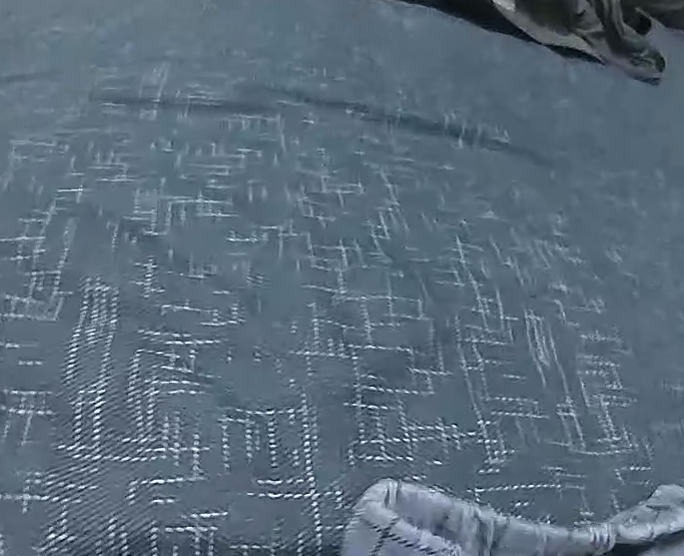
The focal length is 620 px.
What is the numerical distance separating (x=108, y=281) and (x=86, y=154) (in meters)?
0.067

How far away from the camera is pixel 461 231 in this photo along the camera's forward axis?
0.231m

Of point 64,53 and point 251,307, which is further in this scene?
point 64,53

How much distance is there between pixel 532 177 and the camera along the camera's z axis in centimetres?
28.5

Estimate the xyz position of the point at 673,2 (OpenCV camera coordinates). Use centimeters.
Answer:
(48.4, -45.6, 79.2)

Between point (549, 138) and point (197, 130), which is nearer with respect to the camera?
point (197, 130)

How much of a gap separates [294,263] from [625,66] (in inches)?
18.54

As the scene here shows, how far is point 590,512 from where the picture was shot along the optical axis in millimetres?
156

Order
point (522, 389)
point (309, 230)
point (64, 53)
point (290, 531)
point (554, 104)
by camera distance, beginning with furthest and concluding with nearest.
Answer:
point (554, 104) > point (64, 53) > point (309, 230) > point (522, 389) > point (290, 531)

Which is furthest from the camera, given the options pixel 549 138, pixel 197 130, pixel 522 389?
pixel 549 138

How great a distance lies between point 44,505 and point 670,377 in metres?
0.211

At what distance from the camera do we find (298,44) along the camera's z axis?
1.078ft

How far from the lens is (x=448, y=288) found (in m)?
0.204

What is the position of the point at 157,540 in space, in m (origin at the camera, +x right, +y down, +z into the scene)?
(-0.042, 0.056, 0.123)

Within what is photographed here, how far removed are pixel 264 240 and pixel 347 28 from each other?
227 mm

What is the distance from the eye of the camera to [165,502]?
12.9 cm

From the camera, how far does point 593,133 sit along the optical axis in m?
0.363

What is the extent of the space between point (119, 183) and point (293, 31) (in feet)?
0.610

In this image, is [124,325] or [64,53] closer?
[124,325]

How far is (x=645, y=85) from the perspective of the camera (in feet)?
1.680

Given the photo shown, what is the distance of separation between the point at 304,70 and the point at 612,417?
0.724 feet

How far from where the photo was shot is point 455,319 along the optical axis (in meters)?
0.195

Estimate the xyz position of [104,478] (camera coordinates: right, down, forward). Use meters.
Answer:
(-0.056, 0.043, 0.129)
